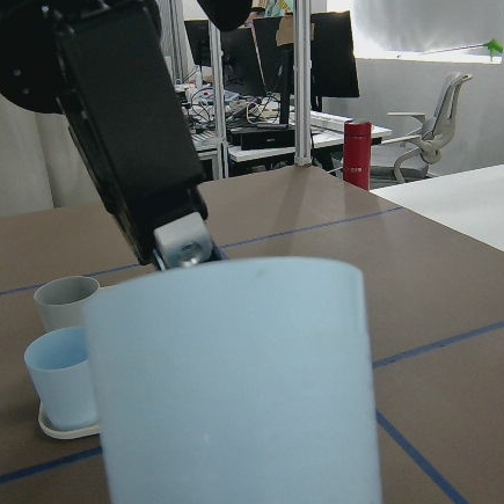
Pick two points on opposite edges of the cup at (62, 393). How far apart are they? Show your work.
True size ≈ 10.0 cm
Opposite edges: (52, 332), (68, 430)
Size in pixels = √((68 - 52)² + (430 - 332)²) = 99 px
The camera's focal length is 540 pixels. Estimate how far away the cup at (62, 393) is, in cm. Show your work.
Distance = focal length × true size / size in pixels = 540 × 10.0 / 99 = 54.5 cm
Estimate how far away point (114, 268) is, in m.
0.90
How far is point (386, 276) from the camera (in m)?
0.81
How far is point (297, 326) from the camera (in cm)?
14.6
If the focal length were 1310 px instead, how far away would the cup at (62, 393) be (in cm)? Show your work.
Distance = focal length × true size / size in pixels = 1310 × 10.0 / 99 = 132.3 cm
